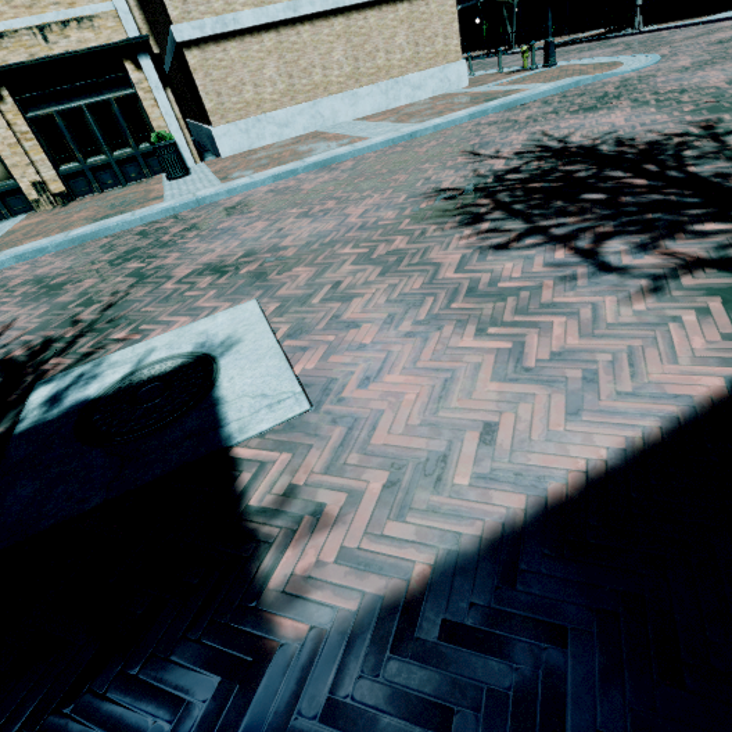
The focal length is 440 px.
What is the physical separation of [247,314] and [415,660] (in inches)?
132

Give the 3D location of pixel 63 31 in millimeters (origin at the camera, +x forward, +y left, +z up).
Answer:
(11324, 7801, 8663)

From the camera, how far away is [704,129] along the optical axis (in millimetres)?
5687

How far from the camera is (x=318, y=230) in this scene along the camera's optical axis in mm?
5944

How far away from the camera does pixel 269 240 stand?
6.08 meters

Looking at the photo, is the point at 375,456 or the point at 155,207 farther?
the point at 155,207

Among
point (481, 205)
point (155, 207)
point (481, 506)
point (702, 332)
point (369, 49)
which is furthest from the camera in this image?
point (369, 49)

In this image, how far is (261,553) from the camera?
2.16 metres

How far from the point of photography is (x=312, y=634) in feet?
5.94

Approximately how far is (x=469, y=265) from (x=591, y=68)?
1368 cm

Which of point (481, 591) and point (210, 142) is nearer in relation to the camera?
point (481, 591)

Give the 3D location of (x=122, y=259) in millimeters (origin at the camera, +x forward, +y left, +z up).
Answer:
(7001, 3761, 1667)

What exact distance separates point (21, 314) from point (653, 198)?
762 cm

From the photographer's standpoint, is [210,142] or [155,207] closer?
[155,207]

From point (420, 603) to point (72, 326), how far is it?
5.04m

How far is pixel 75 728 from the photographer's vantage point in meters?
1.78

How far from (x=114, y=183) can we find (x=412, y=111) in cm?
932

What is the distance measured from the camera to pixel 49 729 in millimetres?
1800

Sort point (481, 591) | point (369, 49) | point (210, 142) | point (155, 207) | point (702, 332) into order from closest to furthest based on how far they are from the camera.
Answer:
point (481, 591) → point (702, 332) → point (155, 207) → point (369, 49) → point (210, 142)

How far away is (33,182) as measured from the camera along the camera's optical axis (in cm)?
1254

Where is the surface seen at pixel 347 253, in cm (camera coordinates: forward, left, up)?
(502, 21, 130)

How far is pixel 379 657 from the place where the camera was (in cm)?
168

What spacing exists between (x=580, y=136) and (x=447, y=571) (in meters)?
7.50
